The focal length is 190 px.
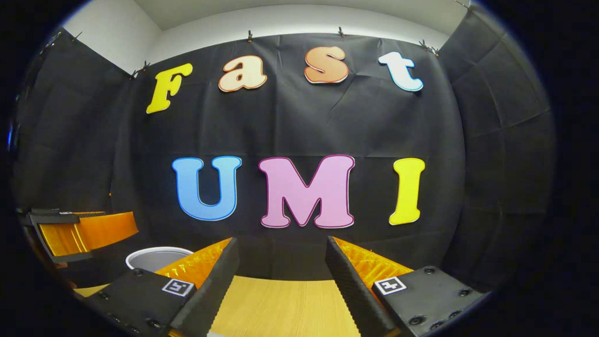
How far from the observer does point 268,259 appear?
62.9cm

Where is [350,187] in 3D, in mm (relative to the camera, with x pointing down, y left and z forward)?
(77, -179, 625)

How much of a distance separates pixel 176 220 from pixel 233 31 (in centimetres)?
116.3

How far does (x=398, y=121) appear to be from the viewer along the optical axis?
0.634 metres

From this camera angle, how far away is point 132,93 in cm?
65.5

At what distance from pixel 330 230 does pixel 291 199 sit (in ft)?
0.636

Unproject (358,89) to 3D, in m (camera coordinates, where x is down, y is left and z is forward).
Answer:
(-0.349, -0.245, 0.648)

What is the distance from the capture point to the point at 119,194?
59.7 centimetres

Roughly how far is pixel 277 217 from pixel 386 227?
41.4 cm

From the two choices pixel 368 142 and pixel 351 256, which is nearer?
pixel 351 256

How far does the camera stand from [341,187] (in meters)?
0.625

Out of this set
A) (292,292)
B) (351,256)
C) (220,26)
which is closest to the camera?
(351,256)

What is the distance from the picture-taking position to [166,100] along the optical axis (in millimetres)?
656

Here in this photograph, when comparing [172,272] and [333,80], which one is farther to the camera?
[333,80]

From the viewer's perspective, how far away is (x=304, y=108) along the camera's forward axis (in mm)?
645

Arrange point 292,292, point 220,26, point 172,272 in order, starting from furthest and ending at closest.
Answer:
point 220,26 > point 292,292 > point 172,272

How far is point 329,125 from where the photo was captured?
0.638 meters

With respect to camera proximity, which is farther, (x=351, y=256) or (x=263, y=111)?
(x=263, y=111)

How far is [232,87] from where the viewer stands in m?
0.659

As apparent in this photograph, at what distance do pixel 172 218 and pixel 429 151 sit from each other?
112.3 cm

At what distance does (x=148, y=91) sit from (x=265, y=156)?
31.63 inches

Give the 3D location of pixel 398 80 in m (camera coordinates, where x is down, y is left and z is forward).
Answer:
(-0.427, -0.455, 0.645)

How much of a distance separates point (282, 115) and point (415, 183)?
1.928 feet
